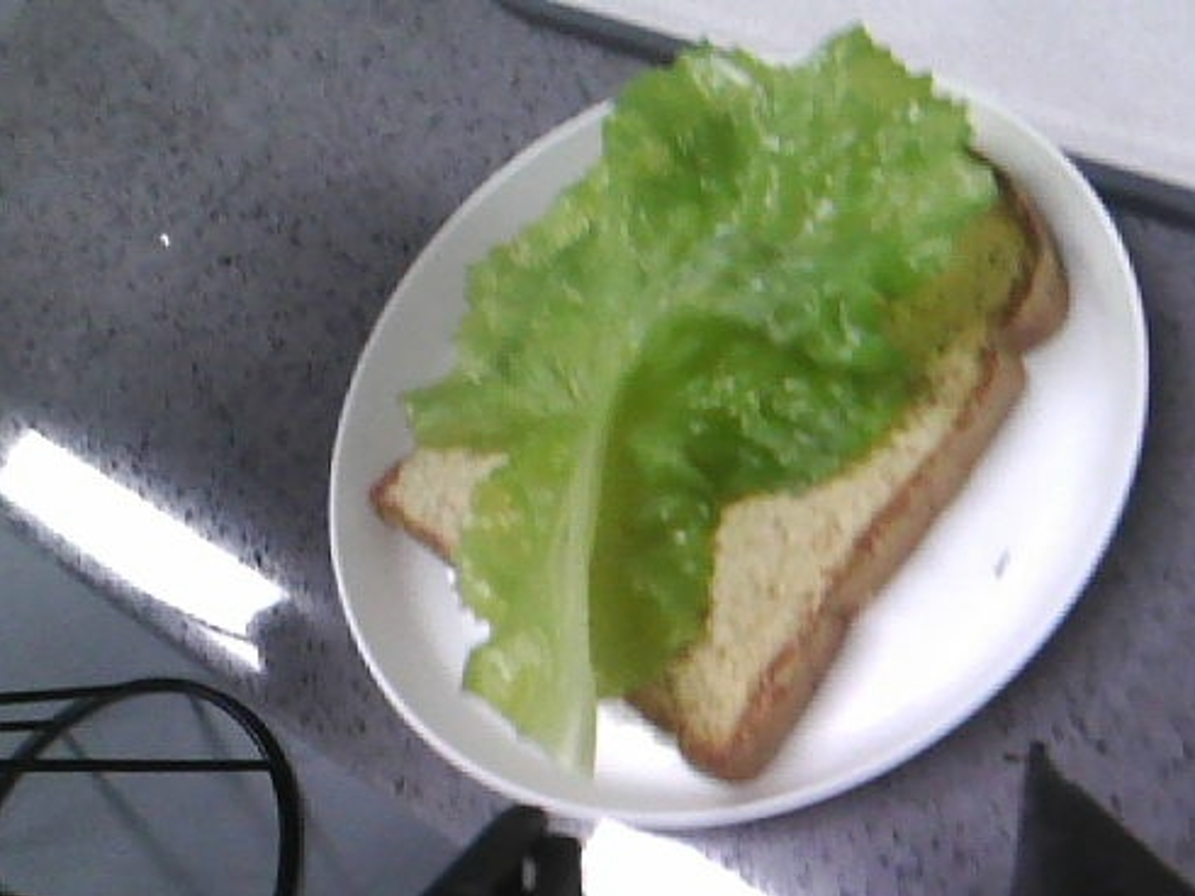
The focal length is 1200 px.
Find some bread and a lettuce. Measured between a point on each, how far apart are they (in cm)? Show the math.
Bread: pixel (804, 558), depth ≈ 23.5 cm
Lettuce: pixel (685, 346), depth ≈ 23.9 cm
Gap in the image plane ≈ 4.8 cm
Depth gap = 23.9 − 23.5 = 0.4 cm
Total distance = √(gap in the image plane² + depth gap²) = √(4.8² + 0.4²) = 4.8 cm
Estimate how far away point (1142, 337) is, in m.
0.230
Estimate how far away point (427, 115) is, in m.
0.349
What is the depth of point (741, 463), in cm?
24.2
